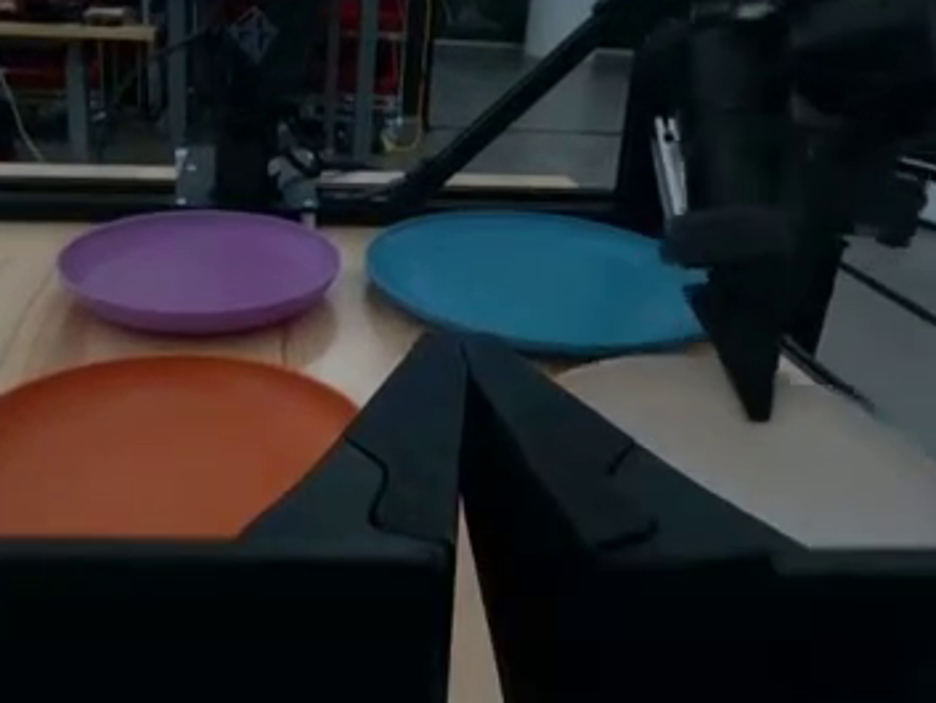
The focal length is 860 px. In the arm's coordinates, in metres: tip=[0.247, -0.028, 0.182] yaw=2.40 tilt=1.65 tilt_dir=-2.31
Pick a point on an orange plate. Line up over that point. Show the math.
Orange plate: at (141, 447)
Going straight down, the gripper lands: below the image
Error right in the image ~ -0.123 m
Error up in the image ~ 0.284 m
Image right, in the arm's axes = (cos(yaw), sin(yaw)) = (cos(2.40), sin(2.40)) = (-0.737, 0.675)
Image up, in the arm's axes = (-sin(yaw), cos(yaw)) = (-0.675, -0.737)
Move = error right * image right + error up * image up = -0.123 * (-0.737, 0.675) + 0.284 * (-0.675, -0.737) = (-0.101, -0.292) m
New position = tip + move = (0.247, -0.028) + (-0.101, -0.292) = (0.146, -0.320) m
Distance to move = sqrt((-0.101)**2 + (-0.292)**2) = 0.309 m
Lined up already (within 0.02 m)? 0.309 >= 0.02, so no
